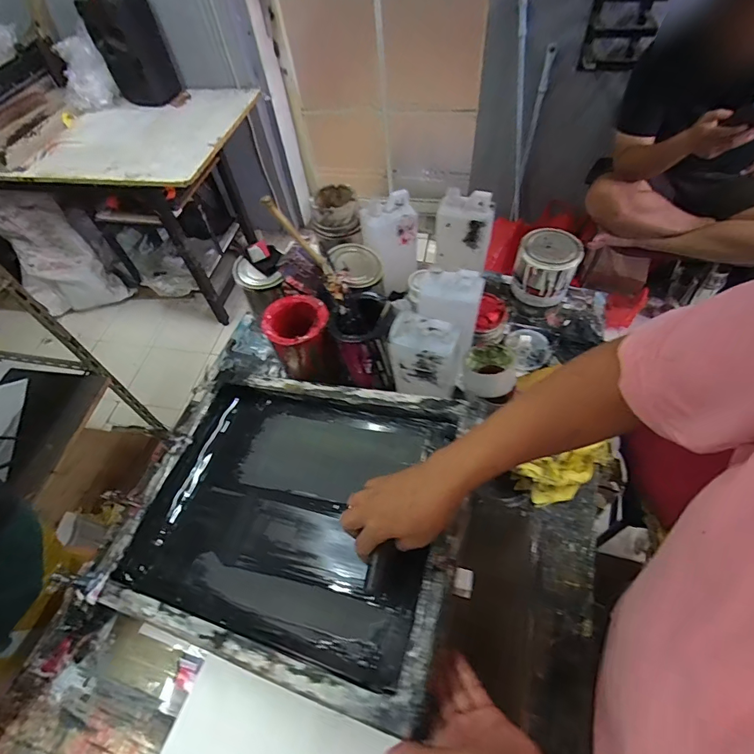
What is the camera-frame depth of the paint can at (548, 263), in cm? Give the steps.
Edge pixels: (547, 227), (547, 307)
Physical span parallel to the image plane ≈ 15.5 cm
Apparent span = 307 - 227 = 80 px
Focal length ≈ 410 px
Distance = focal length · physical span / apparent span = 410 · 15.5 / 80 = 79.4 cm
